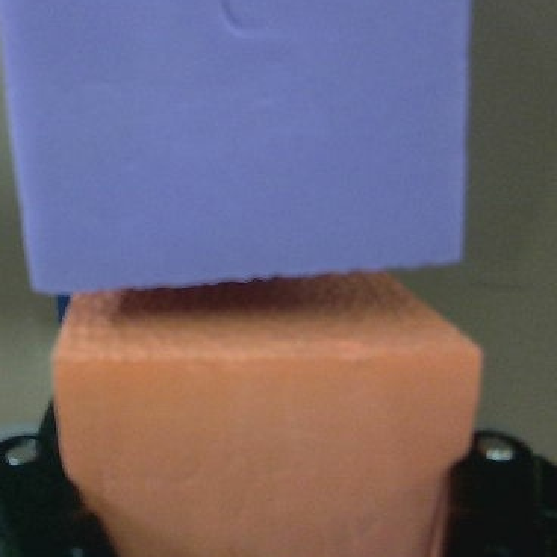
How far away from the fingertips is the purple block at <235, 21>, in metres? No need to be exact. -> Roughly 0.10 meters
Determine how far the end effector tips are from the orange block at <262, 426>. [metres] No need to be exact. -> Roughly 0.06 meters
